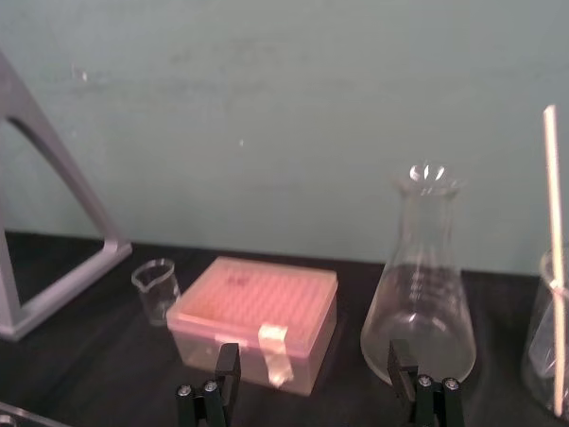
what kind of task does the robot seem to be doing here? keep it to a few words handling lab equipment
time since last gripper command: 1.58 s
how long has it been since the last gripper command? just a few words 1.58 s
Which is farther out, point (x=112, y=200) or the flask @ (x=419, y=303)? point (x=112, y=200)
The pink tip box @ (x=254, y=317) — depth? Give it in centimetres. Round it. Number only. 27
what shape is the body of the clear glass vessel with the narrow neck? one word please conical
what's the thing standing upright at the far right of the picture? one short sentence it's a pale, thin stick standing in a clear glass container.
